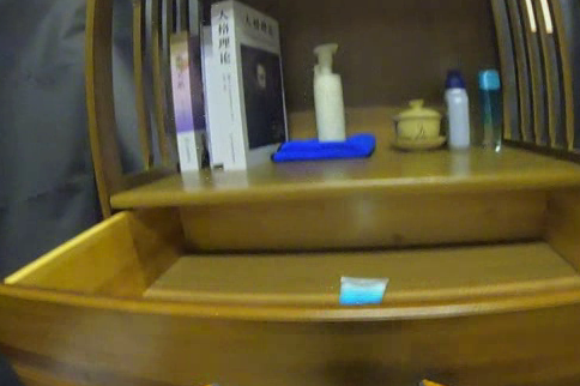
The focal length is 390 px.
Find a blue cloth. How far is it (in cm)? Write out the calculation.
Position in the image: (325, 148)
Opposite edges: (273, 154), (375, 144)
Span in pixels = sqrt((375 - 273)^2 + (154 - 144)^2) = 102 px
Physical span: about 14.5 cm
Distance = focal length * physical span / span in pixels = 390 * 14.5 / 102 = 55.4 cm
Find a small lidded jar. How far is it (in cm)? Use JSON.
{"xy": [417, 125], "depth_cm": 52.9}
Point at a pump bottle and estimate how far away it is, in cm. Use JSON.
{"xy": [328, 94], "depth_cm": 55.0}
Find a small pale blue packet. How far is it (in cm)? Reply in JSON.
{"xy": [363, 290], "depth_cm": 36.8}
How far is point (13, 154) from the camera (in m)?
0.722
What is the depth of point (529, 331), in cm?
14.9
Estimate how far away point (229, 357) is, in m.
0.173
